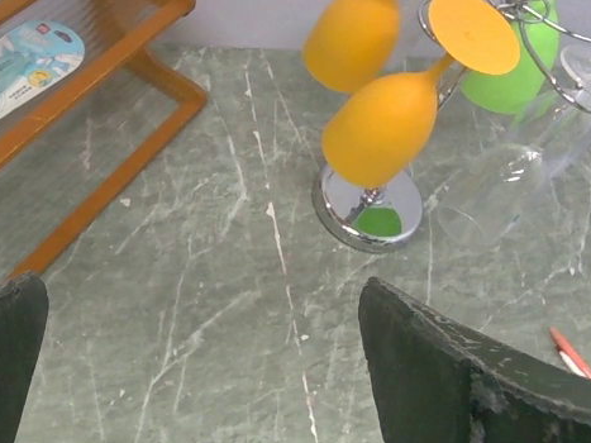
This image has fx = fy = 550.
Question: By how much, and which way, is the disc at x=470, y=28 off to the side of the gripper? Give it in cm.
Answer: Just about 17.9 centimeters right.

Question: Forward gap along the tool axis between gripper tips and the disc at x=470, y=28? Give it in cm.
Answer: Roughly 27.1 centimeters ahead of the tips.

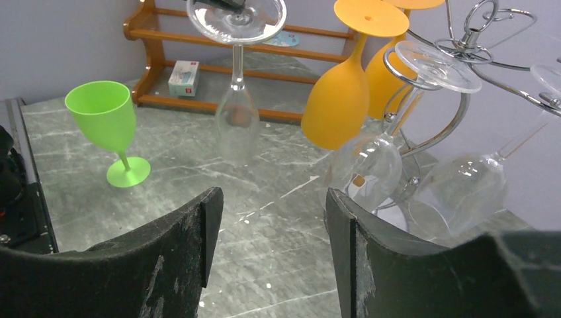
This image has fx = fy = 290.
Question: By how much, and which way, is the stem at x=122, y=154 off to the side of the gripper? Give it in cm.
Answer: Just about 27.1 centimeters left.

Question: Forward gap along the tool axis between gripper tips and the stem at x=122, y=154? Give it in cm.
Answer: Roughly 23.1 centimeters ahead of the tips.

